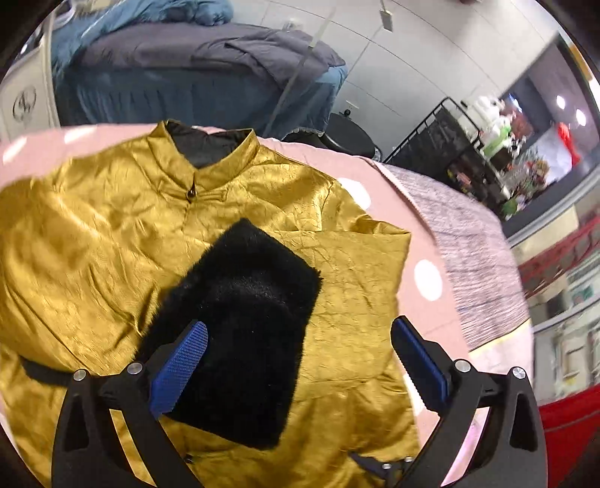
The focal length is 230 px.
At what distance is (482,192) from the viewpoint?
646 millimetres

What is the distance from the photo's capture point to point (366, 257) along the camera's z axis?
9.48 inches

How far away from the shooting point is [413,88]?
871 mm

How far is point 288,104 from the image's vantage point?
58.7 cm

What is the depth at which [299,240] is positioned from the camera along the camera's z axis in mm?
222

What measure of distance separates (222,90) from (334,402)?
0.753 metres

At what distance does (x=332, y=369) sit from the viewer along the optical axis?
7.45 inches

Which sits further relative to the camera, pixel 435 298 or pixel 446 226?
pixel 446 226

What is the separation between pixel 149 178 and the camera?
209mm

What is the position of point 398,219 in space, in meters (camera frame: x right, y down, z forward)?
(0.176, -0.059, 0.376)

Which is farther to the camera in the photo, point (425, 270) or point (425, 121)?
point (425, 121)

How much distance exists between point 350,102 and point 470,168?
0.780 meters

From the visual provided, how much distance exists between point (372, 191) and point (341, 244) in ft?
0.649

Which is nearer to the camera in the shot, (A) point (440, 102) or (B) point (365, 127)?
(A) point (440, 102)

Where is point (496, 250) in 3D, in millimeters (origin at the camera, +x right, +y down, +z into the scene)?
(491, -7, 416)

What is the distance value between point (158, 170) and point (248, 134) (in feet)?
0.402

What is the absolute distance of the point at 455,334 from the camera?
1.020ft
